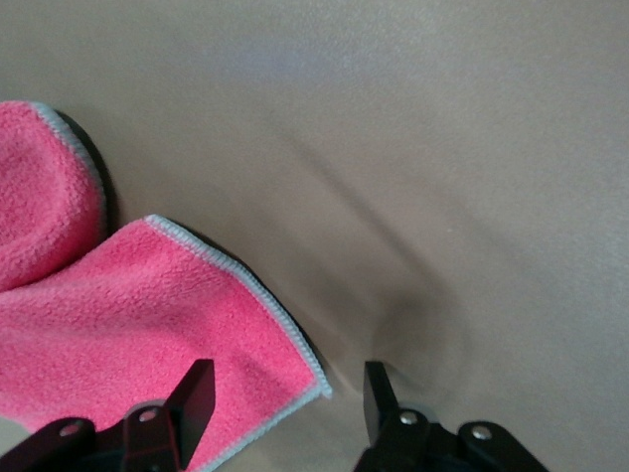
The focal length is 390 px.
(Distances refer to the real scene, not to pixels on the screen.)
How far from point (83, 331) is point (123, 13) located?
5.26 inches

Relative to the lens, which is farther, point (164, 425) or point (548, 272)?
point (548, 272)

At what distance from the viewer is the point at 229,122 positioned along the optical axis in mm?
149

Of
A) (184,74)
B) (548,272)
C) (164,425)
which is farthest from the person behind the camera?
(184,74)

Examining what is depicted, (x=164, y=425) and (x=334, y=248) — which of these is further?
(x=334, y=248)

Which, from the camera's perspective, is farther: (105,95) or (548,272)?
(105,95)

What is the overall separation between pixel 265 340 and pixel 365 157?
8.7 centimetres

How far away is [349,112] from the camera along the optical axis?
0.14 meters

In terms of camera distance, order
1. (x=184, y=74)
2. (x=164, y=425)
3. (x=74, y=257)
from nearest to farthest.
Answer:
(x=164, y=425)
(x=184, y=74)
(x=74, y=257)

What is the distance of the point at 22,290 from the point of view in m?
0.16

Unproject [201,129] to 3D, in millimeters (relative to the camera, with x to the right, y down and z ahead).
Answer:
(-45, -42, 154)

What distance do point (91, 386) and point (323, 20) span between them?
0.19 meters

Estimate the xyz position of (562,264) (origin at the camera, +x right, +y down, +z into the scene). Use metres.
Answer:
(0.083, 0.010, 0.126)

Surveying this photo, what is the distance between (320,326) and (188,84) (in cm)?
11.0

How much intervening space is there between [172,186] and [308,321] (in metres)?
0.08

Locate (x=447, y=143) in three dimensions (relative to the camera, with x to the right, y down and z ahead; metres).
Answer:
(0.044, -0.031, 0.128)

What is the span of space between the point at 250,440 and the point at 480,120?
168 millimetres

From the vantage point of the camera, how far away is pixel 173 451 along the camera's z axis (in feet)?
0.30

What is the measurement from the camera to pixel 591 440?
13.7 cm

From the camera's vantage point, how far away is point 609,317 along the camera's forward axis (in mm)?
126

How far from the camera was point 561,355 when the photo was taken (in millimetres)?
133

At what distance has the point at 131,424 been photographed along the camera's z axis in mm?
108

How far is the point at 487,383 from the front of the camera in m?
0.14
